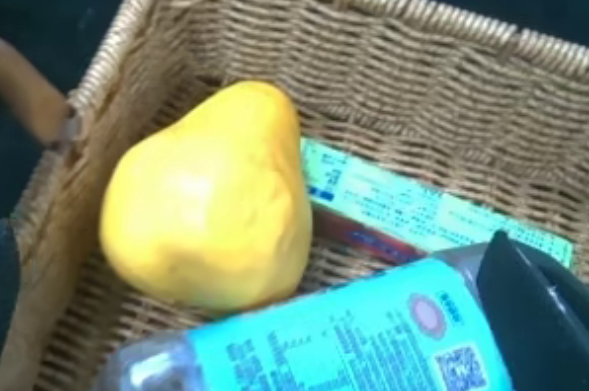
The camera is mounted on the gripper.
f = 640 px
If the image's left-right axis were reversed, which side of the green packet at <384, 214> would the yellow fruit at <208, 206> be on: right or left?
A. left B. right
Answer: B
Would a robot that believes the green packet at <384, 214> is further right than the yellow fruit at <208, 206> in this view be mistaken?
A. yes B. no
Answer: B
